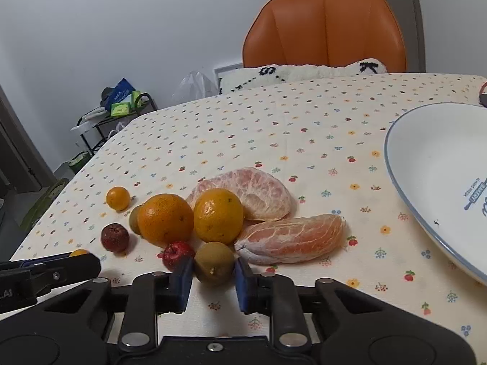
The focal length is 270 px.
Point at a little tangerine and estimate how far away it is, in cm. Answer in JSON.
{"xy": [118, 196], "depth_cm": 26.8}
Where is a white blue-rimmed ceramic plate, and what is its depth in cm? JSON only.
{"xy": [440, 148], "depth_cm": 17.1}
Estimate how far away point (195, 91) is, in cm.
149.2
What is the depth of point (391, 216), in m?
0.162
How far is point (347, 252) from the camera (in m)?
0.156
